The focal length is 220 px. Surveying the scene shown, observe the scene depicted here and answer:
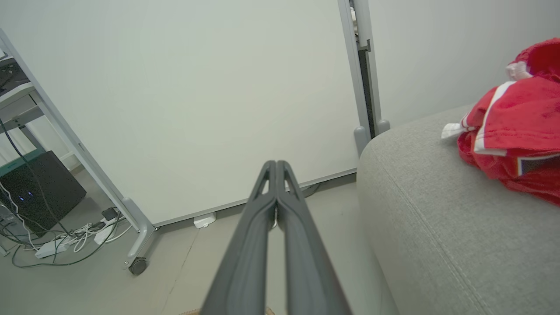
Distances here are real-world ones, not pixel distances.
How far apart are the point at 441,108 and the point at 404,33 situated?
0.934 ft

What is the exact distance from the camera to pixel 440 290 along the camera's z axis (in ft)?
0.692

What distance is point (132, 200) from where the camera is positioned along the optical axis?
880mm

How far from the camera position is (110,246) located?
104.6 centimetres

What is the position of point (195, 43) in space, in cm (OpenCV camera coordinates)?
(-23.6, -32.4, 60.8)

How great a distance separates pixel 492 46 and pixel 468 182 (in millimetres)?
651

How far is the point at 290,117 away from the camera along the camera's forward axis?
0.714 meters

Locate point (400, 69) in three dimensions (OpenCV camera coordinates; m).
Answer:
(0.374, -0.266, 0.642)

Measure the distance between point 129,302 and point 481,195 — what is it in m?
0.995

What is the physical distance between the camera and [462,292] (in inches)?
7.47

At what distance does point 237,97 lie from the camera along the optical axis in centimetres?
68.3

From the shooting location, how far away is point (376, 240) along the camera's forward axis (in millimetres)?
403

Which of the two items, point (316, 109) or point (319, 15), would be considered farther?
point (316, 109)

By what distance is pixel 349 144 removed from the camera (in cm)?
76.4

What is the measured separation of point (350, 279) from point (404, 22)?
71.7cm

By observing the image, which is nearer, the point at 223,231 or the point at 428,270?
the point at 428,270

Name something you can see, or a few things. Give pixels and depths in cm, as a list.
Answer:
- seat (438, 210): 25.2 cm

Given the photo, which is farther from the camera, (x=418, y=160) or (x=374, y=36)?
(x=374, y=36)
